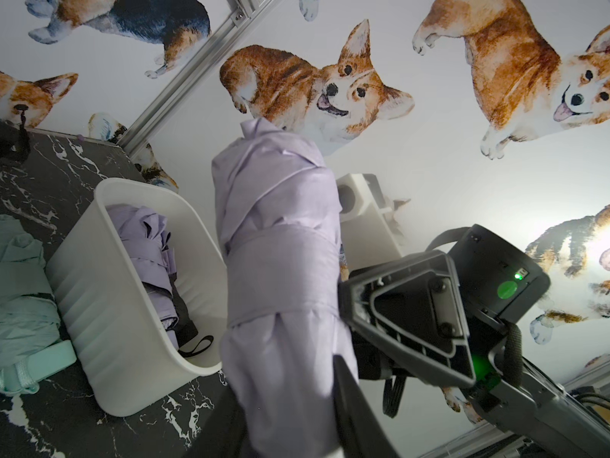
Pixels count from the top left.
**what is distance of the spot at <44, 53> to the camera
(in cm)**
35.0 centimetres

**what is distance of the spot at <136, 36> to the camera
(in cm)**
42.8 centimetres

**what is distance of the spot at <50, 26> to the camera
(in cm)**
33.0 centimetres

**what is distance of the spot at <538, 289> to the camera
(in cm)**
19.8 centimetres

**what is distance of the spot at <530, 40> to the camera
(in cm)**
50.4 centimetres

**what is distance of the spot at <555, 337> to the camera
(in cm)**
58.2 centimetres

